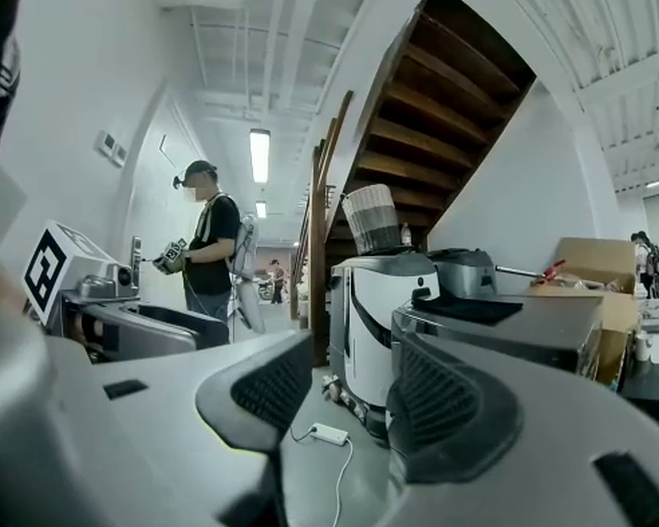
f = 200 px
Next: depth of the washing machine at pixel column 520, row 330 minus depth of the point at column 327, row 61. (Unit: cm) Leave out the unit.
-78.5
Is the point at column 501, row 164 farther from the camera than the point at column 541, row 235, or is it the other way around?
point at column 501, row 164
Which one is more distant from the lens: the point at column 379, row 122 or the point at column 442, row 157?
point at column 442, row 157
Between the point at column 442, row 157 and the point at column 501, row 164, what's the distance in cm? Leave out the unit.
57.2
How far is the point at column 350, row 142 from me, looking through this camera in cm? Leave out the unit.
141.1
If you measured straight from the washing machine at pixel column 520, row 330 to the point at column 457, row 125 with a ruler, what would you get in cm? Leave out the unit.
161.3
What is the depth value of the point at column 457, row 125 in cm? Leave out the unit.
117.6
